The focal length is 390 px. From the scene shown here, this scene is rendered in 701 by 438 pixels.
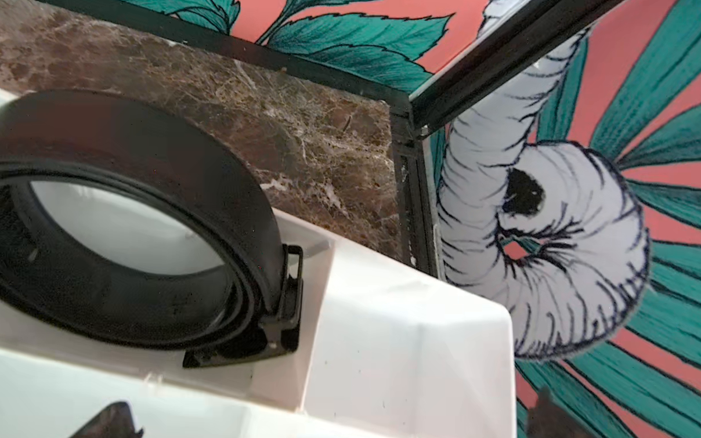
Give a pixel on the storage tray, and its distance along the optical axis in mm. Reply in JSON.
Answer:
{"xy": [409, 340], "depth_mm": 273}

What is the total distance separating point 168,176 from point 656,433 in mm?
293

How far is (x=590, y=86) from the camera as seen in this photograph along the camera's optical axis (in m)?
0.29

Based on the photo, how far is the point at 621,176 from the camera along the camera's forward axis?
0.883 ft

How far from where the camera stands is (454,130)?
0.41 metres

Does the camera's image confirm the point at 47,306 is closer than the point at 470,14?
Yes

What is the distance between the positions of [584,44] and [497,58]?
61mm

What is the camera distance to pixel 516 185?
337mm

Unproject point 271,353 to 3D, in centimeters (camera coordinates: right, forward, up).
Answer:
(-3.8, 18.6, -5.8)

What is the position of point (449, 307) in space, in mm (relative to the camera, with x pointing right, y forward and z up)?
(60, 248, -50)

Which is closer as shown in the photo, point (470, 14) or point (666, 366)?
point (666, 366)

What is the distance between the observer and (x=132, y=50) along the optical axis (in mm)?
247

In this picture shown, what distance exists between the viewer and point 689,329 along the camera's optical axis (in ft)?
0.77

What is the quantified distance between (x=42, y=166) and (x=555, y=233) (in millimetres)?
314

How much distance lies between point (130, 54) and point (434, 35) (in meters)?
0.24

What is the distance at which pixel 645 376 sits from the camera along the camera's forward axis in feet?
0.82

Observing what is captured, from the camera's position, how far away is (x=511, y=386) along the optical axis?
21.9 centimetres

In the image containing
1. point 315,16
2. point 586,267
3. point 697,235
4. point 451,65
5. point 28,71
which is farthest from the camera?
point 451,65
